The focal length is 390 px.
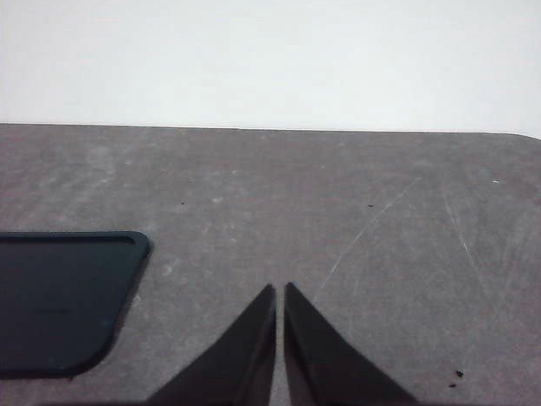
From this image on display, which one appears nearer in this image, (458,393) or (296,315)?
(296,315)

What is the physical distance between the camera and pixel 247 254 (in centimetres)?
37.6

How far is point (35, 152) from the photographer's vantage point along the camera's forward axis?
1.910 feet

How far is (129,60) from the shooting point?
2.153ft

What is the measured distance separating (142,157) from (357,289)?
38.4 cm

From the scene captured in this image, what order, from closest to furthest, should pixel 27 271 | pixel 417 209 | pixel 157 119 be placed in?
pixel 27 271
pixel 417 209
pixel 157 119

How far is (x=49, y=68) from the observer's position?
2.173ft

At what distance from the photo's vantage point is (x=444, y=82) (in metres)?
0.677

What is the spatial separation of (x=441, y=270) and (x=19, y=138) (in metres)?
0.647

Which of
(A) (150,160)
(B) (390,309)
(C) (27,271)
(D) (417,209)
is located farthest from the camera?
(A) (150,160)

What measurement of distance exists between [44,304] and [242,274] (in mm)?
157

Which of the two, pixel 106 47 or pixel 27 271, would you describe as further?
pixel 106 47

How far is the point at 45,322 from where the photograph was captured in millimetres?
291

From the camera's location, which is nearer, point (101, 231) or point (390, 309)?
point (390, 309)

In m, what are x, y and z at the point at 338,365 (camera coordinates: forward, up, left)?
(0.076, -0.032, -0.013)

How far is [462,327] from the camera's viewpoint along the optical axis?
0.984 ft

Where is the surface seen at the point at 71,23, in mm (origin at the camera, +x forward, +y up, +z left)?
(630, 286, 317)

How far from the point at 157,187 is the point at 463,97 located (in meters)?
0.548

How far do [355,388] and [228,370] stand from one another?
2.4 cm

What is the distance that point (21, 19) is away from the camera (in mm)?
627

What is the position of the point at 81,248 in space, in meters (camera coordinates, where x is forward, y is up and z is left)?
(0.372, -0.043, 0.177)

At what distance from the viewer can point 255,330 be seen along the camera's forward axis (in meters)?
0.092

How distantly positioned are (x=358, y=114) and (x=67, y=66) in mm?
504
